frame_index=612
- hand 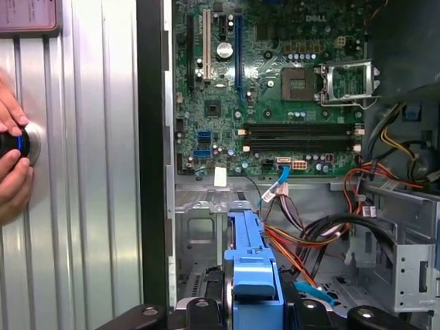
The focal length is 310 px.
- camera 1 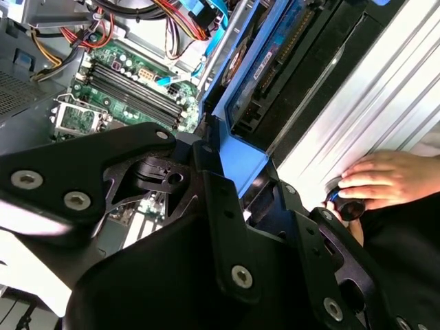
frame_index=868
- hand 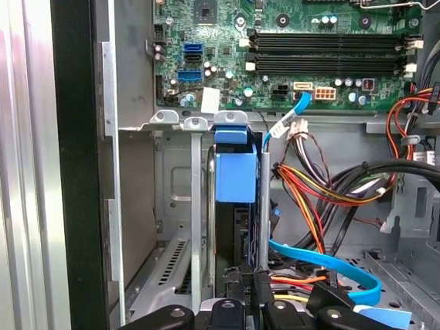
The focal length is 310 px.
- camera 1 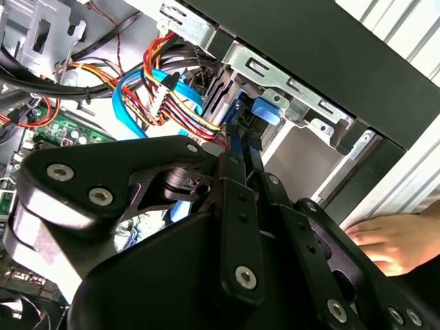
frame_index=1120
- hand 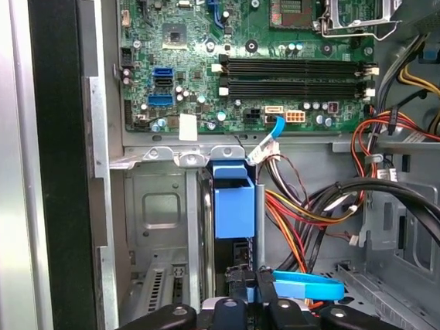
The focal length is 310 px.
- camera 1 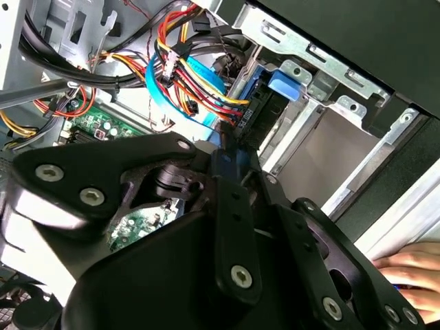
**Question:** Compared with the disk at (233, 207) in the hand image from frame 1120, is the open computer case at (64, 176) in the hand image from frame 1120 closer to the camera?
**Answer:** yep

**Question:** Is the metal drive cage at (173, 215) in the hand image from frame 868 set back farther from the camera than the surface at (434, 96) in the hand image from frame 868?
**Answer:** yep

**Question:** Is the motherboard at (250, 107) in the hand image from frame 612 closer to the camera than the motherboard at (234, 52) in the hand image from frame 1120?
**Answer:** nope

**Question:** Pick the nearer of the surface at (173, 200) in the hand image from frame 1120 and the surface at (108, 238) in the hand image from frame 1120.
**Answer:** the surface at (108, 238) in the hand image from frame 1120

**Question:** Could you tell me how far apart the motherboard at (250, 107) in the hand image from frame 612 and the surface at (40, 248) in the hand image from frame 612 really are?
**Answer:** 35.0 centimeters

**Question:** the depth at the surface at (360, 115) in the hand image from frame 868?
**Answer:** 29.7 centimeters

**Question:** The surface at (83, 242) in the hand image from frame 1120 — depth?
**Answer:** 13.4 centimeters

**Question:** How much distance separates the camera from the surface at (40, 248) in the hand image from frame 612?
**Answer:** 42.9 centimeters

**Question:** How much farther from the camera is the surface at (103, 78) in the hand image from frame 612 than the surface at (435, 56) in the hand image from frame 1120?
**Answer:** 9.6 centimeters

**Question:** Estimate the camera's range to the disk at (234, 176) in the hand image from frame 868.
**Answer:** 16.1 centimeters

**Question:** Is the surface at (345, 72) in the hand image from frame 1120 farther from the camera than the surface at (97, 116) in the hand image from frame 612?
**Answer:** nope

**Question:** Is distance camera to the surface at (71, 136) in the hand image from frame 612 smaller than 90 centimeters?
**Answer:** yep

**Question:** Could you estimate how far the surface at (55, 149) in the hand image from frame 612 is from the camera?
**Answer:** 42.4 centimeters

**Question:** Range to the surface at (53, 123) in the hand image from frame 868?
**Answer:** 32.6 centimeters

